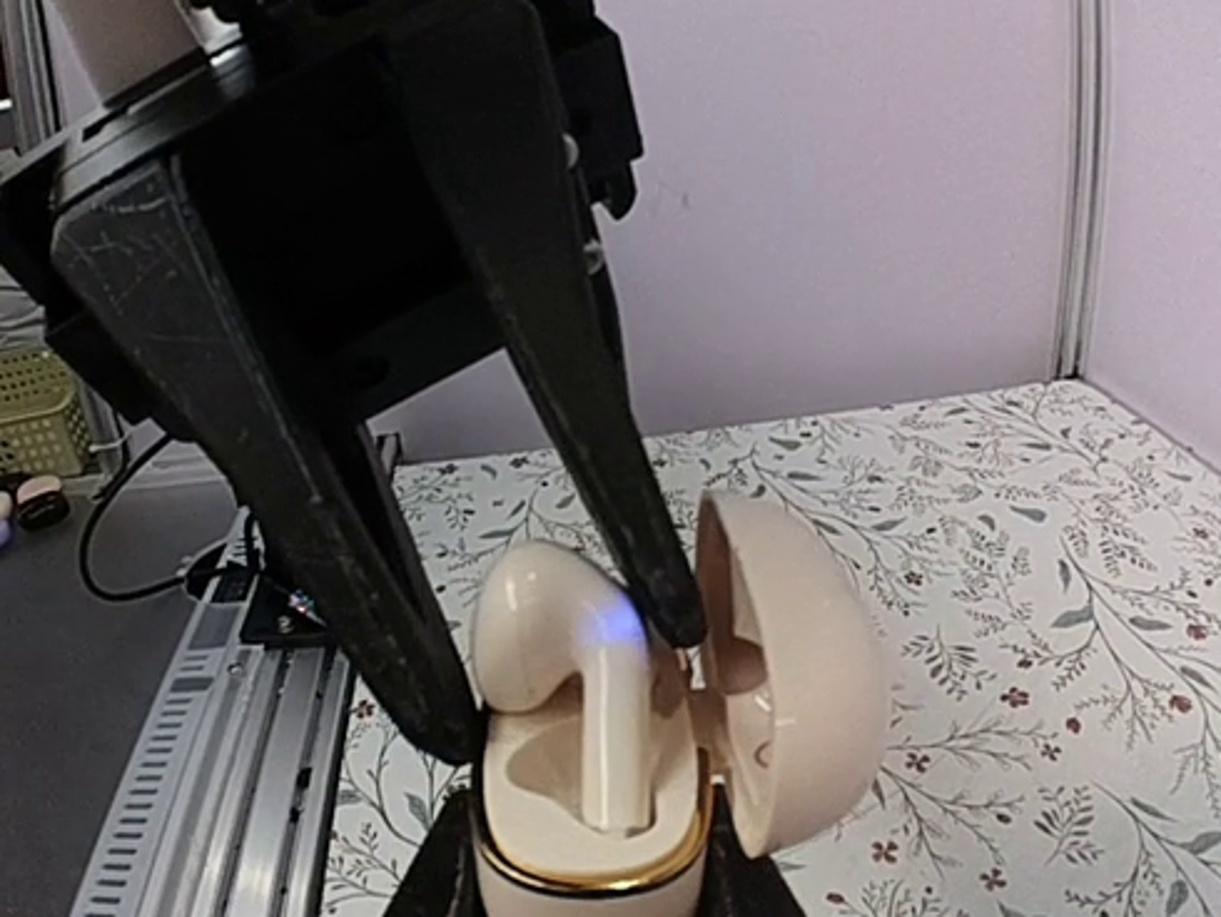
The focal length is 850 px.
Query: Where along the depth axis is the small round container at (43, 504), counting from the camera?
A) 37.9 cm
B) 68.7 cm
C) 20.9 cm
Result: B
